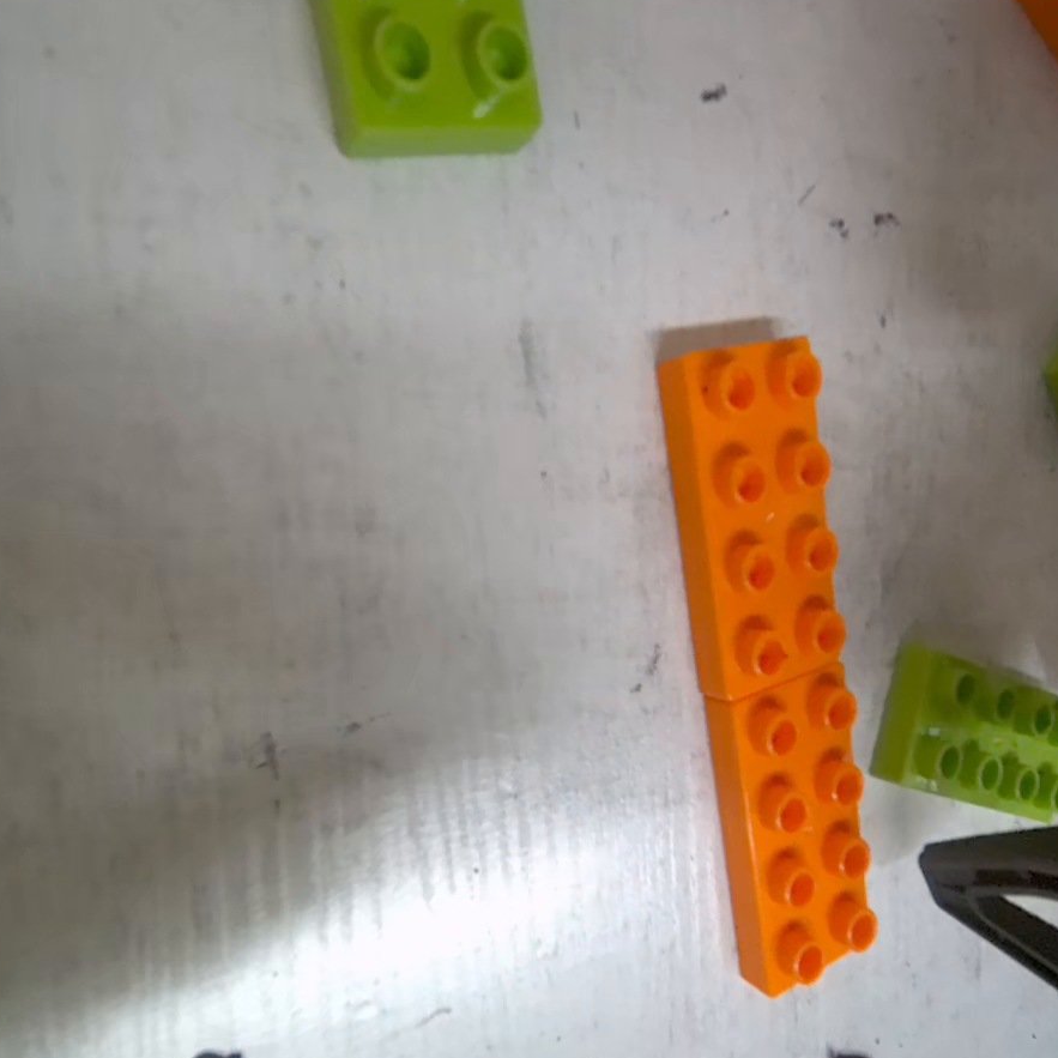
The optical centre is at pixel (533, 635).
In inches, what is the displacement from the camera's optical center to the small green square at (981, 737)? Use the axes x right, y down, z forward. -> (4.3, 0.9, 7.7)
